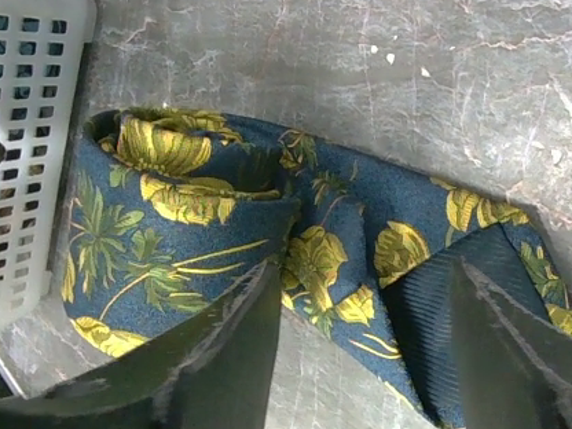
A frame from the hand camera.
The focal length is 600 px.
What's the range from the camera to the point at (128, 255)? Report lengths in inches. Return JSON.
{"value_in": 6.4}

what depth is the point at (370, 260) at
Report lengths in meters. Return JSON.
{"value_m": 0.173}

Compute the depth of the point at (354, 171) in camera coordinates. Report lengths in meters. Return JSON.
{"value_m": 0.185}

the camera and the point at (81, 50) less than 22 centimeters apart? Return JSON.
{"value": false}

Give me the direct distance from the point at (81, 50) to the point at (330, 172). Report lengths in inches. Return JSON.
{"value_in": 6.6}

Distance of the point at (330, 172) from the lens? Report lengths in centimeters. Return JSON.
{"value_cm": 19.0}

